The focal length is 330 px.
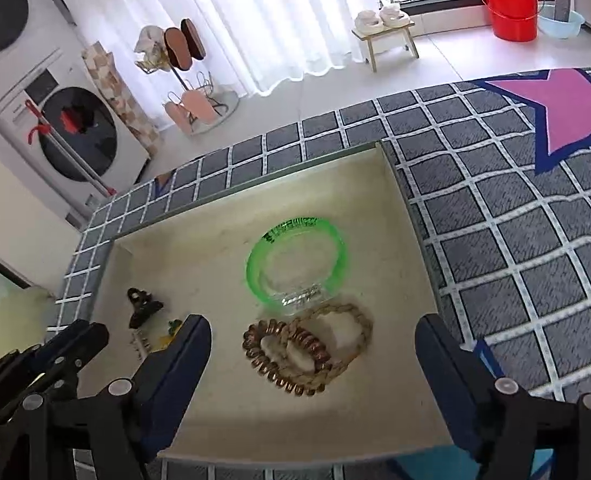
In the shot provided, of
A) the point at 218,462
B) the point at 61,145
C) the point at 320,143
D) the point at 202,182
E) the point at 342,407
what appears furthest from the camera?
the point at 61,145

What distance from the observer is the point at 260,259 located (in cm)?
24.9

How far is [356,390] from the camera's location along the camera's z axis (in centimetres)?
17.4

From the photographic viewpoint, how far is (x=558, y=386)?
0.12m

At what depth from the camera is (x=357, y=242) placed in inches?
9.16

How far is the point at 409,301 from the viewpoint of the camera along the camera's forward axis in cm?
19.4

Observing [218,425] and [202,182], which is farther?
[202,182]

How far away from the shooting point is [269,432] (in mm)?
176

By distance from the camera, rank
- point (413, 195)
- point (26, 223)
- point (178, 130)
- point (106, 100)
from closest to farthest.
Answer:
point (413, 195)
point (26, 223)
point (106, 100)
point (178, 130)

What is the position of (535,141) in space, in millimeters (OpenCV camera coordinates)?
(200, -82, 217)

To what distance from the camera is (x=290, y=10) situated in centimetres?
136.2

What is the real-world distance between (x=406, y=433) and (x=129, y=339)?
0.786 feet

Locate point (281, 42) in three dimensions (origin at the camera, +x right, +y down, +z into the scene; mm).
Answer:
(-84, -1024, 1515)

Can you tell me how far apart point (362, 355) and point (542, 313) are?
4.45 inches

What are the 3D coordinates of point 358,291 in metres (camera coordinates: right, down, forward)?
(0.041, 0.034, 0.211)

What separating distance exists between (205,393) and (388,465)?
0.424 feet

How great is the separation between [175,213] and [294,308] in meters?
0.16

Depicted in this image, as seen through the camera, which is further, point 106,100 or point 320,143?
point 106,100

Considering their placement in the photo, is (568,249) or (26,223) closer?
(568,249)

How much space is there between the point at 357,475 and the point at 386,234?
15.9cm

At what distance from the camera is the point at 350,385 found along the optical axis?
17.7cm

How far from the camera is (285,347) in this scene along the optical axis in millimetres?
189

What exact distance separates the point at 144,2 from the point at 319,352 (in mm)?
1939
